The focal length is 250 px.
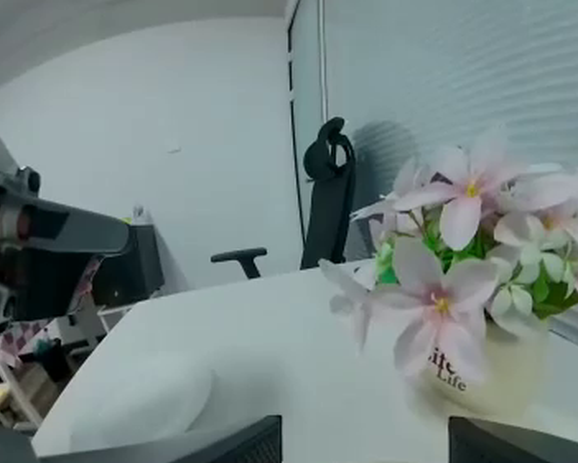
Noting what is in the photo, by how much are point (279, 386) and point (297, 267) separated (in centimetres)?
200.3

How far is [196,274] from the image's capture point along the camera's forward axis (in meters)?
2.096

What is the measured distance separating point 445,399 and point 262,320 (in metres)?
0.270

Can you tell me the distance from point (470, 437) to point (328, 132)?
0.777m

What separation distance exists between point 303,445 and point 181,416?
116 millimetres

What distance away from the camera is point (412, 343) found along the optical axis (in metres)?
0.105

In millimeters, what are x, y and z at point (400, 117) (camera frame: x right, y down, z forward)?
(269, -310, 603)

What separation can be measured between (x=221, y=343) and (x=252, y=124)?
2.008 m

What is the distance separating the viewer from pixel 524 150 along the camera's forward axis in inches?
10.77

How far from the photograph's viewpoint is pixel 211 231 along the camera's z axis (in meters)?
2.089

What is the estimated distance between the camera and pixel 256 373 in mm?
235

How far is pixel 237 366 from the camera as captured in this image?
253 millimetres

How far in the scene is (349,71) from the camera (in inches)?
34.61

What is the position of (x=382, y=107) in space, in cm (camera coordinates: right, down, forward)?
(25.0, -37.3, 68.9)

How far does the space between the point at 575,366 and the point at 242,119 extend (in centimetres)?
226.2

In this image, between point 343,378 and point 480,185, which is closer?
point 480,185

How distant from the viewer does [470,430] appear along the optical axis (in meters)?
0.047

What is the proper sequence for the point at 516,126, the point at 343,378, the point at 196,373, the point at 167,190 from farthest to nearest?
the point at 167,190
the point at 516,126
the point at 196,373
the point at 343,378

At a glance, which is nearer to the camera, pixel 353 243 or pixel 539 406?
pixel 539 406

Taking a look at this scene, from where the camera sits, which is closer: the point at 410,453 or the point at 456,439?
the point at 456,439

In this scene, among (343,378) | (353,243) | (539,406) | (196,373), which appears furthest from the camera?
(353,243)

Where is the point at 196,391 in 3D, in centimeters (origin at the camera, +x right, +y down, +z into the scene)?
(-9.9, 14.7, 21.5)

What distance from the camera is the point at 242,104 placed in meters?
2.020
